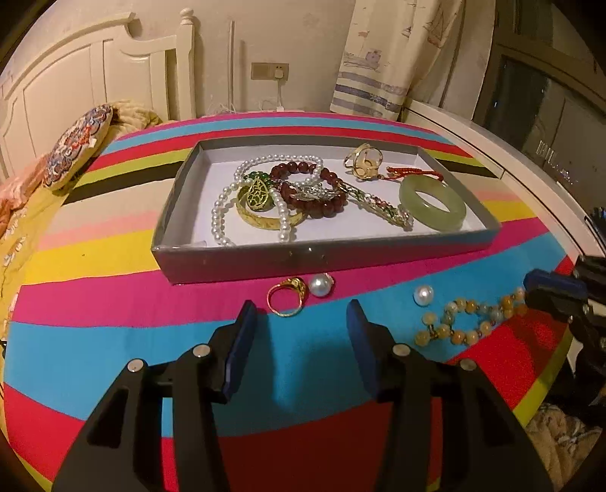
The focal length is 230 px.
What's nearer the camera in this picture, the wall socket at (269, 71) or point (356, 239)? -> Point (356, 239).
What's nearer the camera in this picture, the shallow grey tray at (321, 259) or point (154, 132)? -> The shallow grey tray at (321, 259).
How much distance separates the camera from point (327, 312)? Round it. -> Approximately 13 centimetres.
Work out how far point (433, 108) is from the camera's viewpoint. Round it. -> Approximately 52 centimetres.
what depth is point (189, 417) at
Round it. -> Approximately 4 centimetres.
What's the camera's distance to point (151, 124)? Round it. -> Approximately 74 centimetres.
